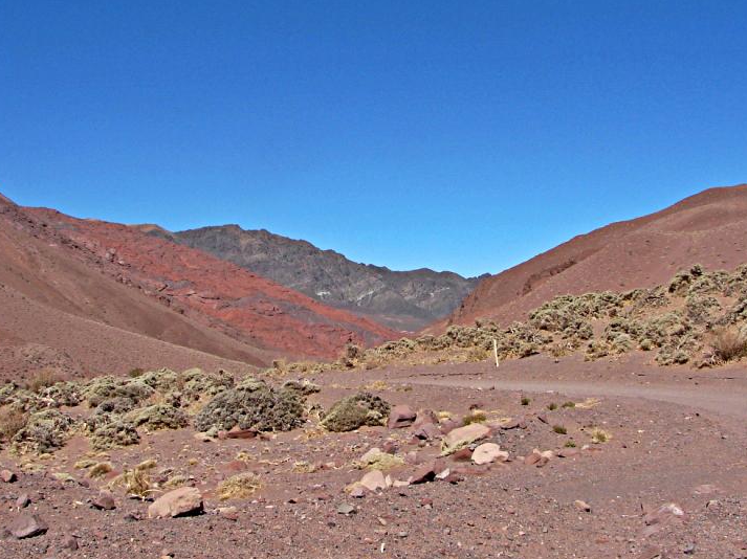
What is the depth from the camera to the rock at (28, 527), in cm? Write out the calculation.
Edges: (9, 531), (46, 524)
Physical size across the line of sight ~ 33.7 cm
Apparent size = sqrt((46 - 9)**2 + (531 - 524)**2) = 38 px
Focal length ~ 720 px
Depth = focal length * physical size / apparent size = 720 * 33.7 / 38 = 638.5 cm
